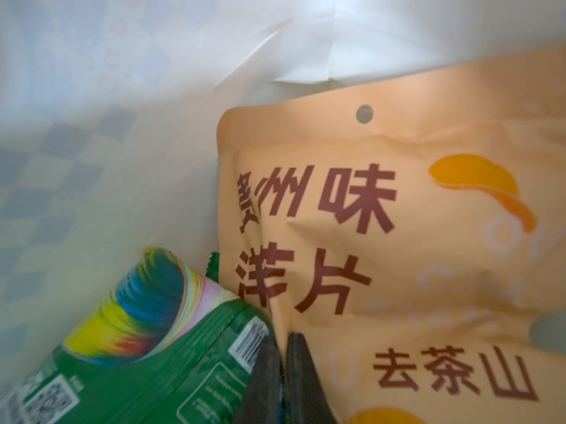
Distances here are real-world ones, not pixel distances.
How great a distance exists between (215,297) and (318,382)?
0.060 metres

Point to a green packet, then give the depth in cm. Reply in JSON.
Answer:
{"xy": [170, 348], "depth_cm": 10.0}

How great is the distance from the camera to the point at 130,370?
0.097 metres

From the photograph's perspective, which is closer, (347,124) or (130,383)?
(130,383)

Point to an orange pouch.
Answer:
[409,256]

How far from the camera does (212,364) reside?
0.309ft

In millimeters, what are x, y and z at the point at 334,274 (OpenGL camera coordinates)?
(25, -28, -116)

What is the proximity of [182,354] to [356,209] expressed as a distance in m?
0.098

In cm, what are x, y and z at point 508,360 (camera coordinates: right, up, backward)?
(9.4, -5.8, -10.0)

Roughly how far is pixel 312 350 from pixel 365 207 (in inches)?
2.57

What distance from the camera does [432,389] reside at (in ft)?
0.306

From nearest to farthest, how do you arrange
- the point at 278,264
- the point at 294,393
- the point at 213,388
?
the point at 294,393, the point at 213,388, the point at 278,264

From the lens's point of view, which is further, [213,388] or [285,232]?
[285,232]

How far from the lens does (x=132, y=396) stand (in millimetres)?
91

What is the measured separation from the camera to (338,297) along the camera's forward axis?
0.112 metres

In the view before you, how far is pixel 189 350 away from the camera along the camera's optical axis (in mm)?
98

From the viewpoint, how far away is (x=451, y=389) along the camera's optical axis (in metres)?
0.093

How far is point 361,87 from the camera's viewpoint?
11.6 cm

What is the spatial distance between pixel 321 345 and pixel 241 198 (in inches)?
3.21
